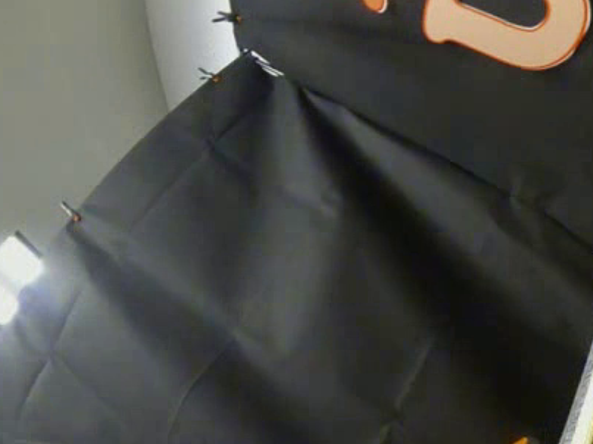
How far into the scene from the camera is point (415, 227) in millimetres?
1066

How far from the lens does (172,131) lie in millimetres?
1458

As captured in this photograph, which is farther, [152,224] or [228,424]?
[152,224]

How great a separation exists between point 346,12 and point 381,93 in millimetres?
265

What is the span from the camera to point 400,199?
1108mm

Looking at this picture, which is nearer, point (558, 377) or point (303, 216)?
point (558, 377)

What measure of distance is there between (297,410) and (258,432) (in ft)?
0.342

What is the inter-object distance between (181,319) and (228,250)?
0.213 m

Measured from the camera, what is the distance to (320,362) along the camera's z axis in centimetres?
93.2

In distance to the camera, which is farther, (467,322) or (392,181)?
(392,181)

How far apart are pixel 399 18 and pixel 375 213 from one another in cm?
49.1

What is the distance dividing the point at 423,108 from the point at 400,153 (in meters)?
0.136

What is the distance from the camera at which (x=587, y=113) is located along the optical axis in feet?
2.447

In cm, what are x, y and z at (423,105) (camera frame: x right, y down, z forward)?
(28.5, -32.0, 110.0)

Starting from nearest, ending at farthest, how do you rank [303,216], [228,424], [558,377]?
[558,377]
[228,424]
[303,216]

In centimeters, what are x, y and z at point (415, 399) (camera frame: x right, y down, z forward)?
(19.9, 38.2, 84.3)

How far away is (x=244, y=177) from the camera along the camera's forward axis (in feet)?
4.143

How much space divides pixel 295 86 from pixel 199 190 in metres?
0.451

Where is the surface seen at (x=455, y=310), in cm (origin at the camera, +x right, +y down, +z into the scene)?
(31.3, 20.7, 91.8)

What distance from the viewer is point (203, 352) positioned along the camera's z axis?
1.024m

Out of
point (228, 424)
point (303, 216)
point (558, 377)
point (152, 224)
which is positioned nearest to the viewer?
point (558, 377)

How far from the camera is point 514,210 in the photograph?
994mm

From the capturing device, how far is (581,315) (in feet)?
2.729
